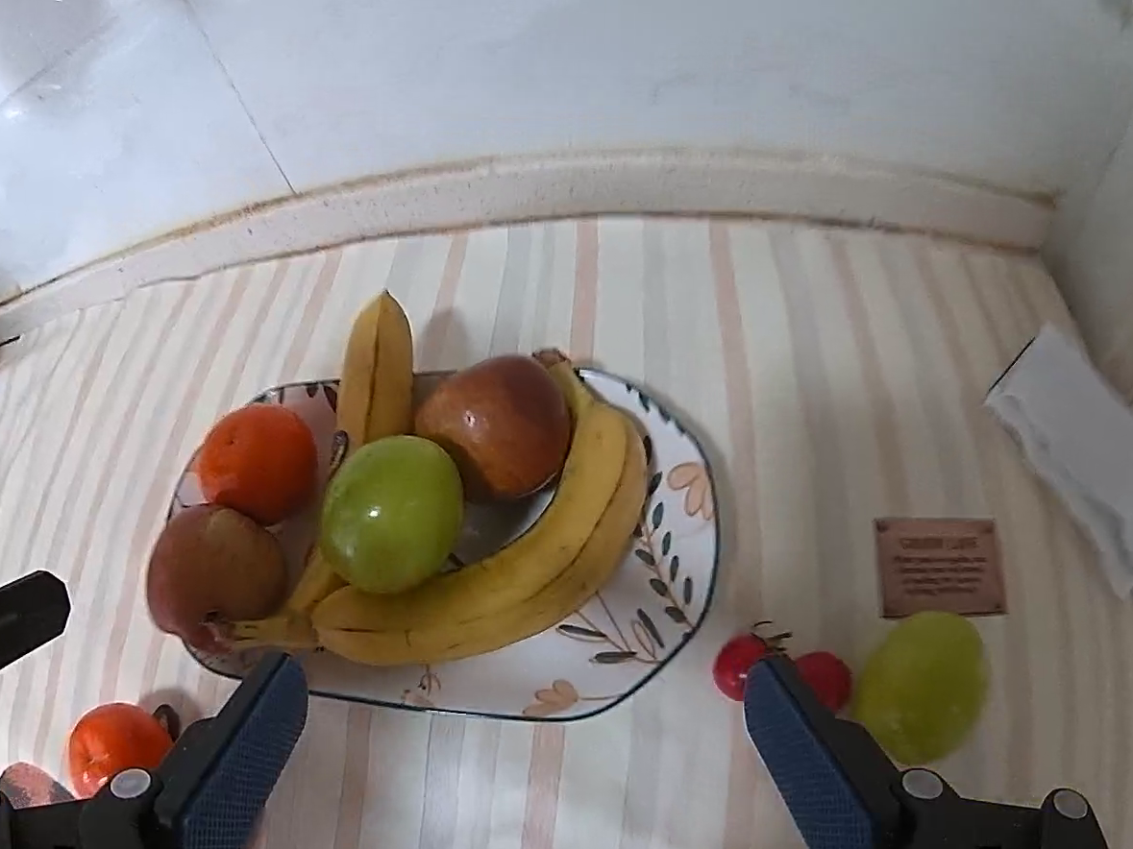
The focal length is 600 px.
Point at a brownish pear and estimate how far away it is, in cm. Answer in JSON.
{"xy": [493, 425], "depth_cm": 22.4}
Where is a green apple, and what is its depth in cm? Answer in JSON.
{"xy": [389, 514], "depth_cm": 20.1}
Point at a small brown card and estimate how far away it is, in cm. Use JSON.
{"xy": [938, 566], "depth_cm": 23.1}
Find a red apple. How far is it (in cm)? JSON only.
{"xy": [215, 566], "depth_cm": 22.2}
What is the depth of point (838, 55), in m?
0.225
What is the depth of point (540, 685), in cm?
23.0
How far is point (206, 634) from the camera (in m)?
0.219
